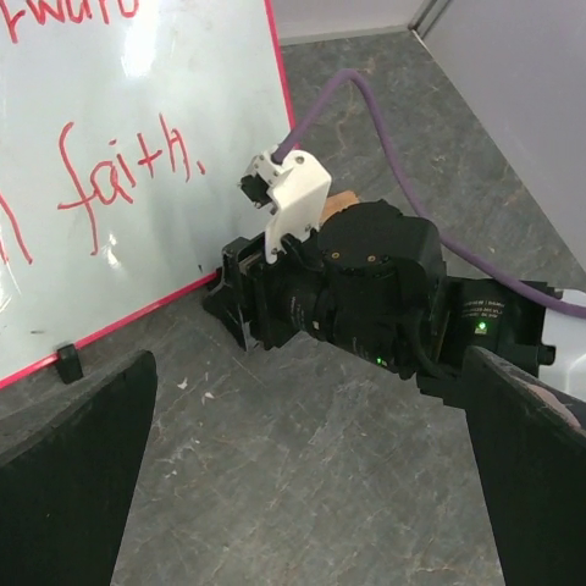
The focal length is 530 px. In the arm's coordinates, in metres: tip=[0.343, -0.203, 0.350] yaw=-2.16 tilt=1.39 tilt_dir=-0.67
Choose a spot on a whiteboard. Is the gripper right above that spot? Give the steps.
Whiteboard: at (29, 134)
Going straight down, the gripper lands at: (156, 500)
Offset right in the picture ≈ -0.132 m
Offset up in the picture ≈ 0.220 m
Picture right, in the arm's axes = (cos(yaw), sin(yaw)) = (cos(-2.16), sin(-2.16)) = (-0.556, -0.831)
Picture up, in the arm's axes = (-sin(yaw), cos(yaw)) = (0.831, -0.556)
Move = offset right × picture right + offset up × picture up = -0.132 × (-0.556, -0.831) + 0.220 × (0.831, -0.556) = (0.256, -0.013) m
New position = tip + move = (0.343, -0.203) + (0.256, -0.013) = (0.599, -0.216) m
Length of the move = √(0.256² + (-0.013)²) = 0.256 m
Lined up (within 0.02 m)? 0.256 ≥ 0.02, so no
